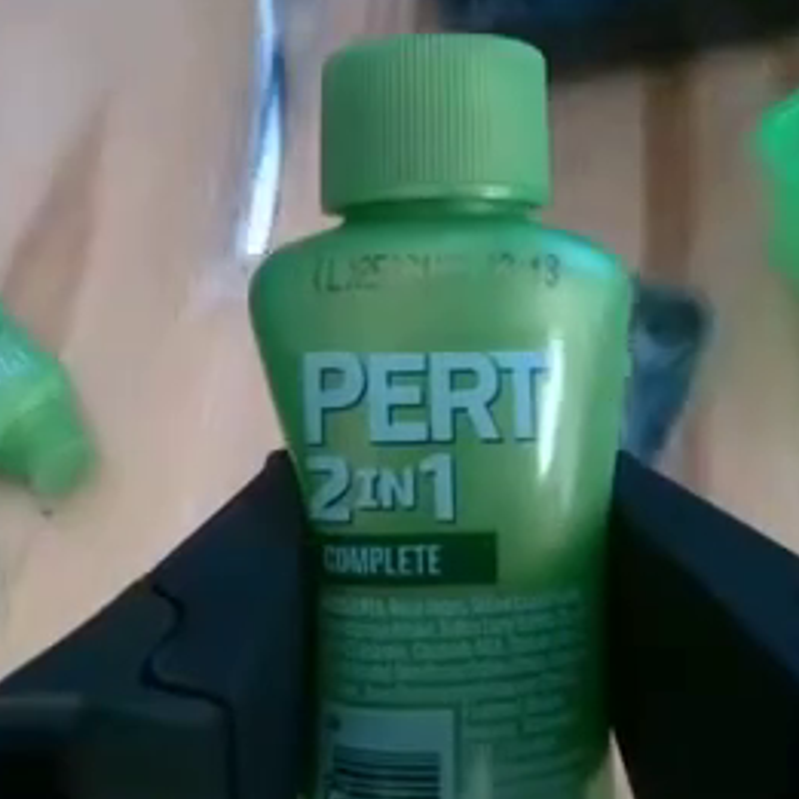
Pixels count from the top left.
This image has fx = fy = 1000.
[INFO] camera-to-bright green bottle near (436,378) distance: 8.7cm
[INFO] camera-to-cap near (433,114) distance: 9.1cm
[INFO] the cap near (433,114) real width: 2.1cm
